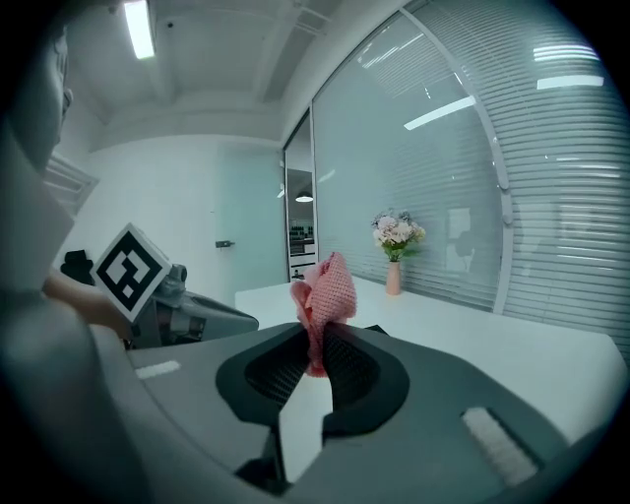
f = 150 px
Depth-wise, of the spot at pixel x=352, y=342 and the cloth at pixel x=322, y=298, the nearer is the spot at pixel x=352, y=342.
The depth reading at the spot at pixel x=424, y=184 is 0.46 meters.
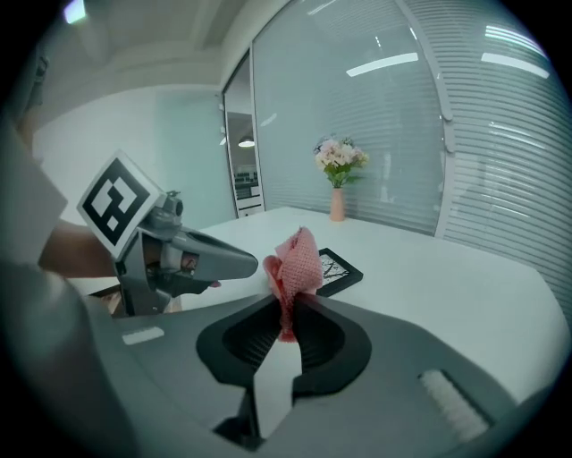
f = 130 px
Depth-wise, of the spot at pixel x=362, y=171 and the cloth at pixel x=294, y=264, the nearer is the cloth at pixel x=294, y=264.
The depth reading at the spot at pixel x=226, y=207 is 1.81 meters.
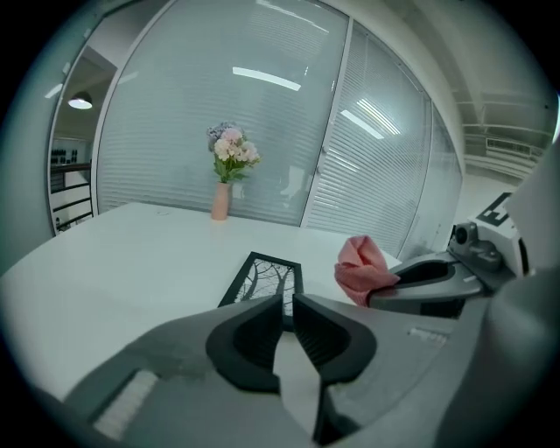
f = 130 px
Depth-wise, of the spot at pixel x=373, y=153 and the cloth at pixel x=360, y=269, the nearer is the cloth at pixel x=360, y=269.
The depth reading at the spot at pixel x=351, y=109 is 0.48 meters.
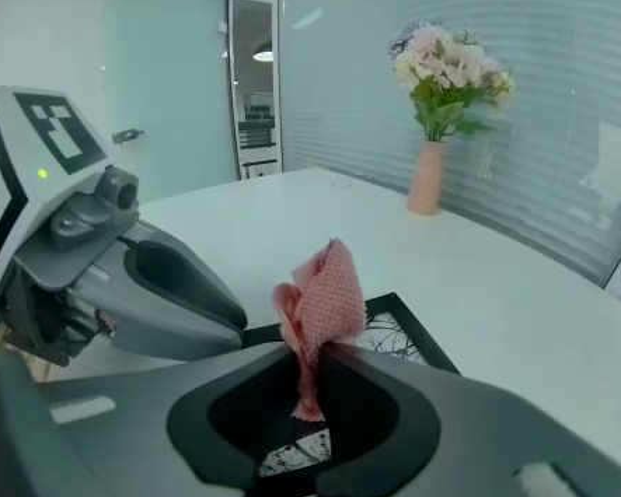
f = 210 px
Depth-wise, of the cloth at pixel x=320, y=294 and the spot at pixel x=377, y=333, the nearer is the cloth at pixel x=320, y=294.
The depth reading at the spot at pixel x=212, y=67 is 1.22 meters.
